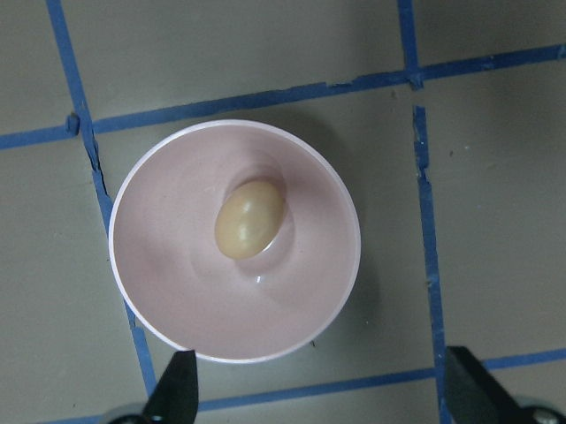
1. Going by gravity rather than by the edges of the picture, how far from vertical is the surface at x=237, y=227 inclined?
Roughly 75°
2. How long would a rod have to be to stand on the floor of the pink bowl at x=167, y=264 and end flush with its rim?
Roughly 5.7cm
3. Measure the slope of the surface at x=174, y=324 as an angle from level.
Roughly 69°
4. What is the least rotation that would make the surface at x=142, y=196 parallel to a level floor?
Roughly 67°
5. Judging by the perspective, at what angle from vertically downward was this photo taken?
Roughly 12°
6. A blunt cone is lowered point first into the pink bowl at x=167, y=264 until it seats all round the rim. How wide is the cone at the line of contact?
Roughly 14.4cm
